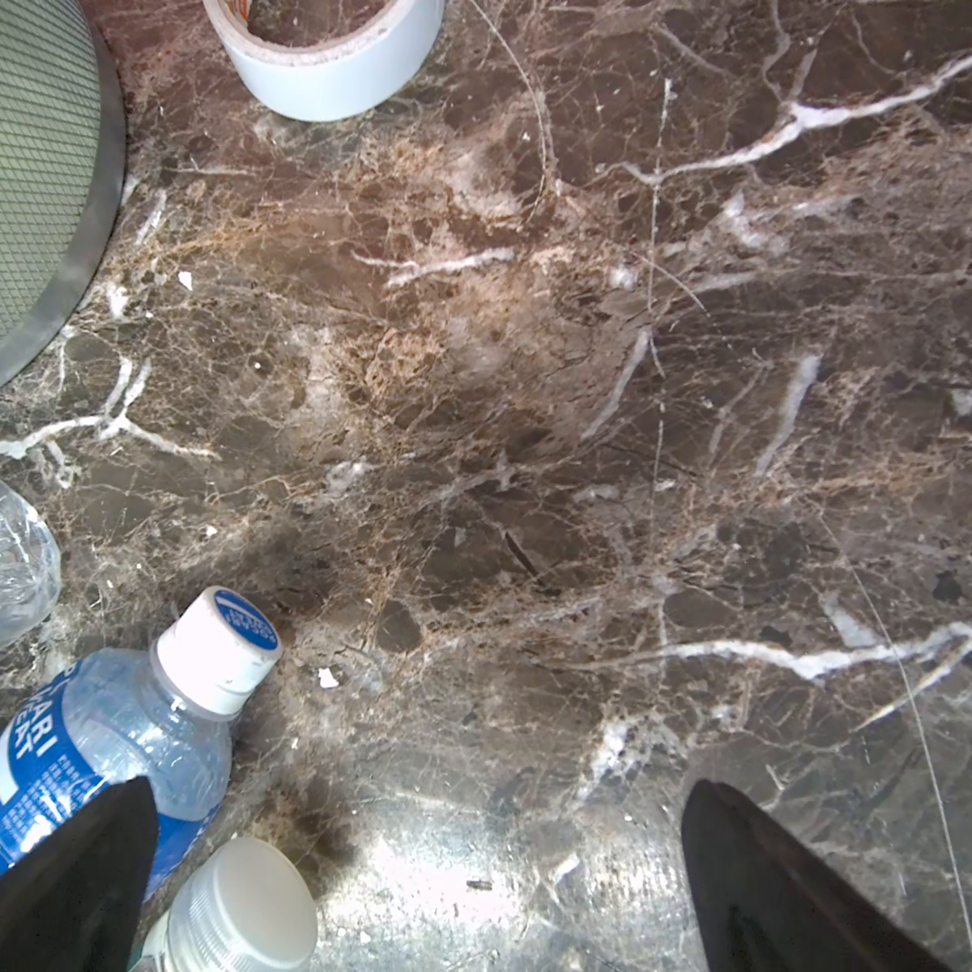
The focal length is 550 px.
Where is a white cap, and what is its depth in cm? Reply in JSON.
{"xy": [219, 650], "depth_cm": 15.2}
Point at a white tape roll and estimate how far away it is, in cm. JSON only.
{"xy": [326, 83], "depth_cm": 20.2}
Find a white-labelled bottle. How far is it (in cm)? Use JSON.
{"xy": [132, 714], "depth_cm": 14.9}
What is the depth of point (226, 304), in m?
0.22
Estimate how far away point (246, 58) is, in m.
0.20
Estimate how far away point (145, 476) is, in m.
0.21
